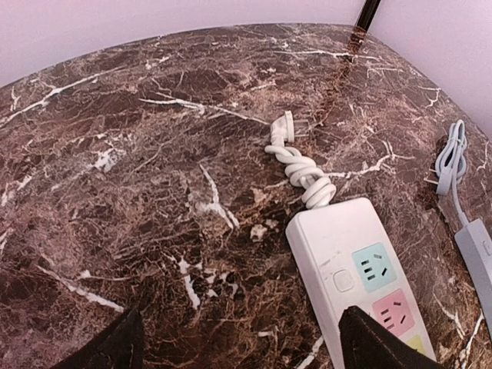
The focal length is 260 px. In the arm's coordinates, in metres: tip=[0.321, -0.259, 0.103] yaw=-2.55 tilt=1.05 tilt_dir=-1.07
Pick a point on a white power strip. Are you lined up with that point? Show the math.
White power strip: pixel (349, 265)
Spot straight below the gripper: (224, 337)
Gap right in the picture ≈ 0.088 m
Gap up in the picture ≈ 0.045 m
Picture right, in the arm's axes = (cos(yaw), sin(yaw)) = (cos(-2.55), sin(-2.55)) = (-0.830, -0.558)
Picture up, in the arm's axes = (-sin(yaw), cos(yaw)) = (0.558, -0.830)
Move = gap right × picture right + gap up × picture up = 0.088 × (-0.830, -0.558) + 0.045 × (0.558, -0.830) = (-0.048, -0.086) m
Goal = tip + move = (0.321, -0.259) + (-0.048, -0.086) = (0.273, -0.345) m
Distance to move = √((-0.048)² + (-0.086)²) = 0.098 m
Lined up (within 0.02 m)? 0.098 ≥ 0.02, so no
